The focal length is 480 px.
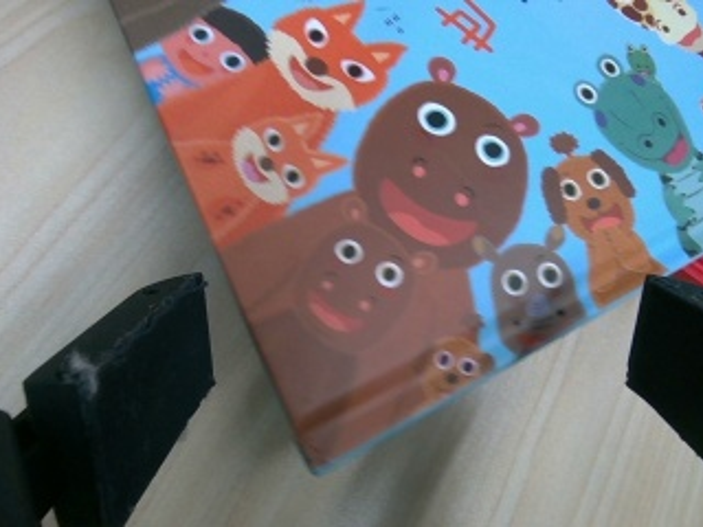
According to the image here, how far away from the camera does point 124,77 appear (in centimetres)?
14.0

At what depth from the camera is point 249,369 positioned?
0.125m

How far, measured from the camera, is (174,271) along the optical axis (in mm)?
128

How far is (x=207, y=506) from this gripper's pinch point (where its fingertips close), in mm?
72

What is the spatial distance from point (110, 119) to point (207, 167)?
0.056m

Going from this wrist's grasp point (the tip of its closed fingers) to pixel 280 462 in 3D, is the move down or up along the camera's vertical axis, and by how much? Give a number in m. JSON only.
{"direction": "down", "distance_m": 0.044}

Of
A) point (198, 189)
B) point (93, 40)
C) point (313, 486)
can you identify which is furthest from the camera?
point (93, 40)

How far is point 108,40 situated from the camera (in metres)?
0.142

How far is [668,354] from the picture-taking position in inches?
3.18

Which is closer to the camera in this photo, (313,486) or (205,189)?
(205,189)

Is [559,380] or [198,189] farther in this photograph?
[559,380]

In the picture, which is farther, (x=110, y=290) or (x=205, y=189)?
(x=110, y=290)

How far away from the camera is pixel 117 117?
13.7 cm

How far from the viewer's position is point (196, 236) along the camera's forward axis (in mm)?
132

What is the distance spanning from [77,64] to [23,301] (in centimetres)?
6.9

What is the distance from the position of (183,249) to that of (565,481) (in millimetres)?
125

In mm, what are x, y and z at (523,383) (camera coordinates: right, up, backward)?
(51, -35, -138)

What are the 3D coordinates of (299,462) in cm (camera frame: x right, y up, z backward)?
(-1.3, -5.0, -12.1)

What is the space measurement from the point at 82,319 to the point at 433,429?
95 millimetres

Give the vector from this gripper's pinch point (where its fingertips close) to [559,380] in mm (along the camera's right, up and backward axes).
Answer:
(46, -29, -29)

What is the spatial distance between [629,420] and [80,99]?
0.186 meters

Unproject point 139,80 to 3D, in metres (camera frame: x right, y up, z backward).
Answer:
(-0.062, 0.053, -0.141)

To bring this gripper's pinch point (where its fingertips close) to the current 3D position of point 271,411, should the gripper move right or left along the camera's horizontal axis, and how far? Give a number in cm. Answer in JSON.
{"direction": "left", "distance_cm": 3.7}

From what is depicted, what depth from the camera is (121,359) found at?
6.3 centimetres

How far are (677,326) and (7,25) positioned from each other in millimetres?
181

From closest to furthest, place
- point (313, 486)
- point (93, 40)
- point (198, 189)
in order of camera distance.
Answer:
1. point (198, 189)
2. point (313, 486)
3. point (93, 40)

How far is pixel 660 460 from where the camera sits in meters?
0.140
